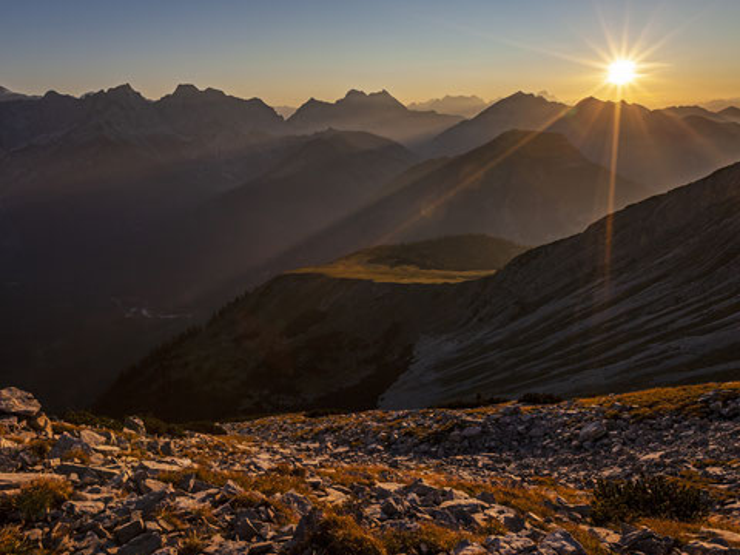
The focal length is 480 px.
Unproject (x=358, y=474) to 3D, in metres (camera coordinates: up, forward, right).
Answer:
(-8.21, 20.01, -0.50)

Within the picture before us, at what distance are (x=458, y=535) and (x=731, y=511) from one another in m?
10.5

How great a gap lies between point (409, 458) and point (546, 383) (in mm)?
35149

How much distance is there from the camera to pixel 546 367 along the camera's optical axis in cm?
6318

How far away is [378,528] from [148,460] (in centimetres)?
918

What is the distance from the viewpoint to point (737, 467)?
18738 millimetres

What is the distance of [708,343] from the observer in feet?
162

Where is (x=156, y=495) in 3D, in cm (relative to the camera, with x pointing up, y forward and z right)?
(-523, 1143, -513)

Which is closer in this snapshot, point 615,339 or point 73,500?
point 73,500

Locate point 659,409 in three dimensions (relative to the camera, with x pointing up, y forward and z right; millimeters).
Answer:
(-7253, 26541, 15891)

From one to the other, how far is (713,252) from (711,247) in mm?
1609

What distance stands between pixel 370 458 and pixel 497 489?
1259cm

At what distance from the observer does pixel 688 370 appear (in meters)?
45.5

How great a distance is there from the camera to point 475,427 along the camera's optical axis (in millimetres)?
29856

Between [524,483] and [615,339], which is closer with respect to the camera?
[524,483]

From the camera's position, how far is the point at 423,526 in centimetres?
1151

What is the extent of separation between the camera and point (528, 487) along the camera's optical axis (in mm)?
19478

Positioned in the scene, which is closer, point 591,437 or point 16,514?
point 16,514

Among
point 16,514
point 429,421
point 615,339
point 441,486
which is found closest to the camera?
point 16,514

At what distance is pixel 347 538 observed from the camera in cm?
968

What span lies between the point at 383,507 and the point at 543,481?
1155 centimetres

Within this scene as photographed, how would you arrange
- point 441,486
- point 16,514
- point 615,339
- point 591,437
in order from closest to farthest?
point 16,514, point 441,486, point 591,437, point 615,339

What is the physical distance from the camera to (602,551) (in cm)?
1138
